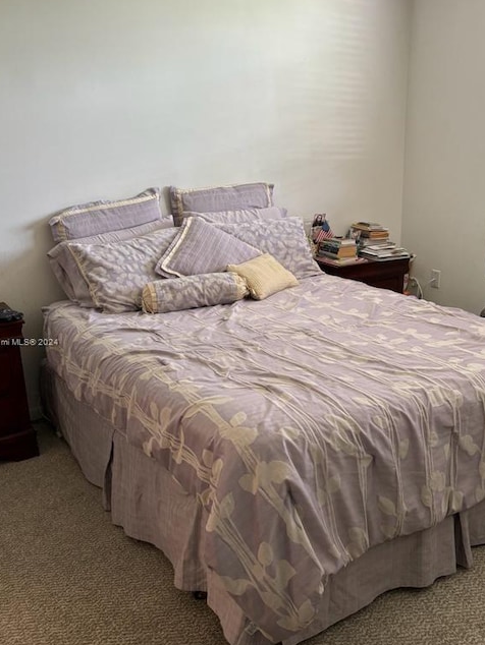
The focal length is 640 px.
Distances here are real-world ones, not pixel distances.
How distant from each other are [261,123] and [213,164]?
1.36 ft

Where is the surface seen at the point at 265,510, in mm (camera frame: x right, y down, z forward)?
(59, 480, 1623)

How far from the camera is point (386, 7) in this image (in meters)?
4.21

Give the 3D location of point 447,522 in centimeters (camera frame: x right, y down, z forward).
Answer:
(67, 66, 207)

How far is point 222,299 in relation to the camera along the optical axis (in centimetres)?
315

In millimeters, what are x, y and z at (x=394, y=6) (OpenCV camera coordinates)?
(999, -2070, 4249)

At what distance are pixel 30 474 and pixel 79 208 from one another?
1.36 meters

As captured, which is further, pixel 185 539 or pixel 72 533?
pixel 72 533

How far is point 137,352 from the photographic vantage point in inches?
95.2

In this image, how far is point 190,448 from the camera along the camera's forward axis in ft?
6.12

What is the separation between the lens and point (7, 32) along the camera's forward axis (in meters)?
3.07

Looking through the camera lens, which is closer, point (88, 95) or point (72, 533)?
point (72, 533)

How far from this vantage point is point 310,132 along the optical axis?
410cm

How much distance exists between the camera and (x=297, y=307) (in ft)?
10.1

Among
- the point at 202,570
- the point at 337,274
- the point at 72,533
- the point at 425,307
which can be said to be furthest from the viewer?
the point at 337,274

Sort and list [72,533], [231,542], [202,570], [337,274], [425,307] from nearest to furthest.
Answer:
[231,542], [202,570], [72,533], [425,307], [337,274]

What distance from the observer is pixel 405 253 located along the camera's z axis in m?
4.15

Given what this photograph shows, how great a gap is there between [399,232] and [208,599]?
3404mm

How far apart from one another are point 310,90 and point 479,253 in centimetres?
150

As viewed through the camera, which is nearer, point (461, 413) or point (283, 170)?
point (461, 413)

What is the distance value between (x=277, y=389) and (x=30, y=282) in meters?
1.85

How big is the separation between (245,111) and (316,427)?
2567mm

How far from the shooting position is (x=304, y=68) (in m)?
3.98
